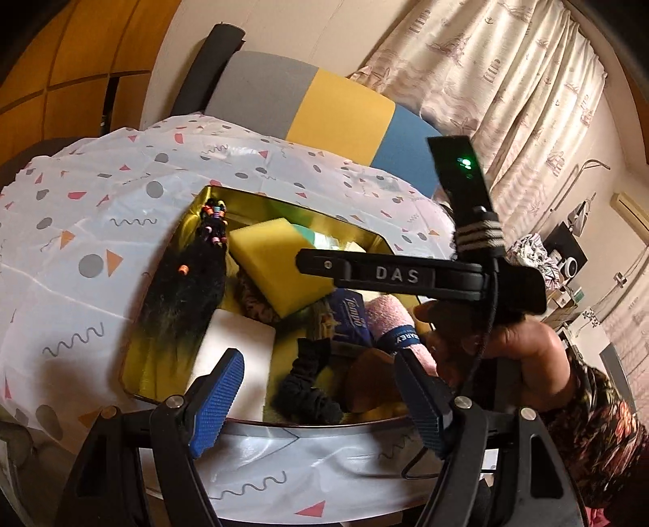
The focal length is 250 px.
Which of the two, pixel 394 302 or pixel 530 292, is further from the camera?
pixel 394 302

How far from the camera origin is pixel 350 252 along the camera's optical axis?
133 millimetres

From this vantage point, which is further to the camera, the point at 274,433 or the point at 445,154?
the point at 274,433

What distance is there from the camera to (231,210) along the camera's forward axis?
321 mm

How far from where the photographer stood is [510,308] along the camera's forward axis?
4.11 inches

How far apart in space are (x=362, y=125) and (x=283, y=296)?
995 millimetres

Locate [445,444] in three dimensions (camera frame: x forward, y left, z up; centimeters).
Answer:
(5.8, -3.9, -5.0)

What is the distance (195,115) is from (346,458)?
1.017 m

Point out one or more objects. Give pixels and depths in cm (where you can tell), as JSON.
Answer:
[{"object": "patterned cloth", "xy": [81, 227]}, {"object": "white foam block", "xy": [254, 368], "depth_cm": 18.1}, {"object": "pink rolled cloth", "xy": [396, 324], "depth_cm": 25.8}, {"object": "black scrunchie", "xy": [306, 389], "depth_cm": 17.4}]

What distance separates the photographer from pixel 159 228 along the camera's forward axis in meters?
0.269

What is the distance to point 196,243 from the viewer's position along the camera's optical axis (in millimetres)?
209

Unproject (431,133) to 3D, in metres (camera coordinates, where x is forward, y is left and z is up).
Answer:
(0.957, -0.541, 0.722)

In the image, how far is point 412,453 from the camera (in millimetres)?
193

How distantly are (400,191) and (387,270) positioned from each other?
80.6 centimetres

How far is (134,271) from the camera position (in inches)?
8.24

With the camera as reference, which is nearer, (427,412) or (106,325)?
(427,412)

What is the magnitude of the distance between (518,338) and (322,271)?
13.5cm

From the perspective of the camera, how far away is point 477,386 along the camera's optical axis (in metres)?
0.135
